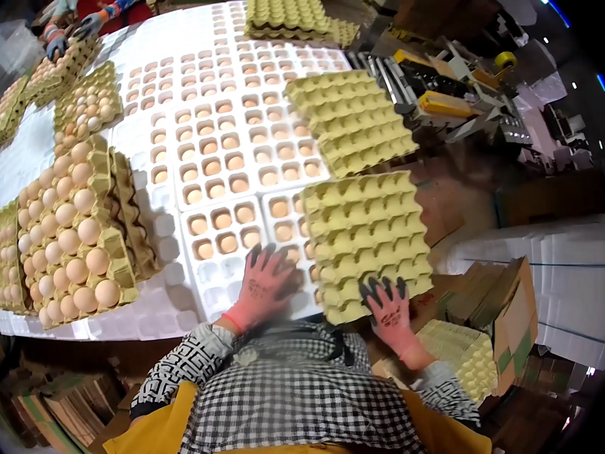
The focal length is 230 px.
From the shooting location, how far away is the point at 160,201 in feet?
1.670

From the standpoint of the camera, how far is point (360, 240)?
0.501 meters

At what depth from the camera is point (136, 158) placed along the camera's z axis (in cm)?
45.5

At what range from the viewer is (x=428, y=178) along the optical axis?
1761 mm

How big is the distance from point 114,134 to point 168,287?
44.7cm

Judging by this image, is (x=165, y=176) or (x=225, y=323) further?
(x=165, y=176)

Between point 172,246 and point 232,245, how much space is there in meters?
0.141

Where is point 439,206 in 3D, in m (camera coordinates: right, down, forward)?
(1.156, -0.176, 1.697)

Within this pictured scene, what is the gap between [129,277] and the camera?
0.263 m

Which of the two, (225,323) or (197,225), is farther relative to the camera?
(197,225)

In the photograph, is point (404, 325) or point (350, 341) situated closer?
point (404, 325)

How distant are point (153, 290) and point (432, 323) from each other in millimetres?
953

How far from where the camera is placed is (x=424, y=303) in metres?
0.911

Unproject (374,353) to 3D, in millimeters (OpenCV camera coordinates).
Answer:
(291, 485, 771)

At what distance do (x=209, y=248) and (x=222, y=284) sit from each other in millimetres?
86

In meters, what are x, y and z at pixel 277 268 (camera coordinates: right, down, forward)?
(-0.048, 0.081, 0.446)

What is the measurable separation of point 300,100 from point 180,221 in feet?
1.353

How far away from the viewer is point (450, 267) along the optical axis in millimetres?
1556

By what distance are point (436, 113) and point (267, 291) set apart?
3.879 ft

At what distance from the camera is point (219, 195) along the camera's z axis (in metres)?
0.510

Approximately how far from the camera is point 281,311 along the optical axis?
46.3 centimetres
